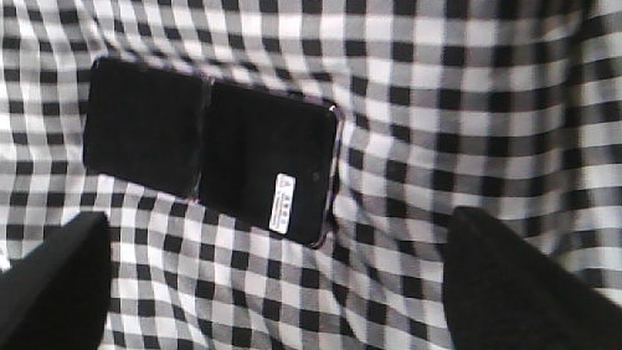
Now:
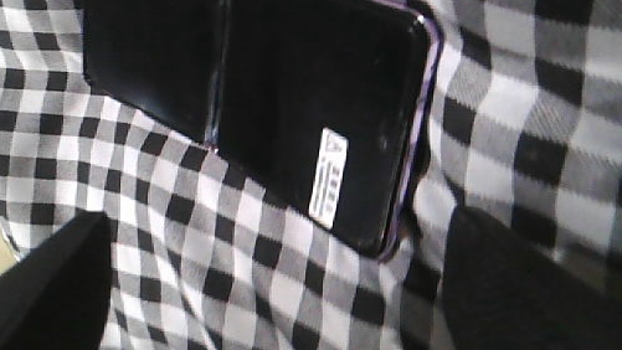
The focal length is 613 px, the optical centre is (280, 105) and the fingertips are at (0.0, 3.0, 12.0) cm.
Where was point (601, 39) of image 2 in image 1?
[416, 112]
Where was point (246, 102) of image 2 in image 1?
[222, 165]
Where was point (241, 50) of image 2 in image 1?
[218, 134]
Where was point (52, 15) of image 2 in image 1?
[63, 119]
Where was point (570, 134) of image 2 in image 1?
[408, 157]
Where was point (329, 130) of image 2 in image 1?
[282, 174]
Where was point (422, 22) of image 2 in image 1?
[333, 111]
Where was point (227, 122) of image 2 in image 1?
[207, 180]
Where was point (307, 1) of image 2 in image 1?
[263, 102]
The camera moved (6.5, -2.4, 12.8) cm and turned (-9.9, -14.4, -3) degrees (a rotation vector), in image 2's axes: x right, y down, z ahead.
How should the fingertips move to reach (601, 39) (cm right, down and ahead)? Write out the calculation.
Same point in image 1: (416, 112)
Lens distortion: small, but the parallax is too slight for a reliable depth
Estimated depth ≈ 11.4 cm
Right of the camera = (x - centre x) · depth / focal length = (601 - 280) · 11.4 / 613 = 6.0 cm
Down from the camera = (y - centre y) · depth / focal length = (39 - 105) · 11.4 / 613 = -1.2 cm
Offset = (right, down, depth) - fingertips = (6.0, -1.2, 11.4) - (0.0, 3.0, 12.0) = (6.0, -4.2, -0.6) cm
Would closing now pinch that exact spot? no
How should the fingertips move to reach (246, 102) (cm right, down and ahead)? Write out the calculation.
Same point in image 1: (222, 165)
Lens distortion: small
Corrected for the turn = (222, 165) rotated by (9.9, 14.4, 3) degrees = (377, 59)
Shift in x = 377 - 246 = 131 px
Pixels from centre = 377 - 280 = 97 px
Depth = (focal length · move right - pixels from centre · move ahead) / shift = (613 · 6.5 - 97 · 12.8) / 131 = (3984.5 - 1241.6) / 131 = 2742.9 / 131 = 20.9 cm
Right of the camera = (x - centre x) · depth / focal length = (246 - 280) · 20.9 / 613 = -1.2 cm
Down from the camera = (y - centre y) · depth / focal length = (102 - 105) · 20.9 / 613 = -0.1 cm
Offset = (right, down, depth) - fingertips = (-1.2, -0.1, 20.9) - (0.0, 3.0, 12.0) = (-1.2, -3.1, 8.9) cm
Would closing now pinch that exact spot? no
